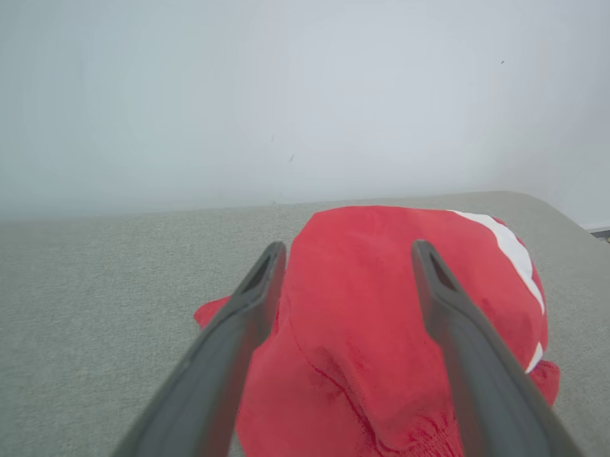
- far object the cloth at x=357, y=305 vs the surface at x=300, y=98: surface at x=300, y=98
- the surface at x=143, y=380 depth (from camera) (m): 0.227
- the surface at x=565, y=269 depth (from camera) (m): 0.382
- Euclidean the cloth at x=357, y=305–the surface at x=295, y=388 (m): 0.059
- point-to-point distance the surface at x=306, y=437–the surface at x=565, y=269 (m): 0.424
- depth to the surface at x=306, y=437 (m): 0.172
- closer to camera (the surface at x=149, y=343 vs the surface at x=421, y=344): surface at x=421, y=344
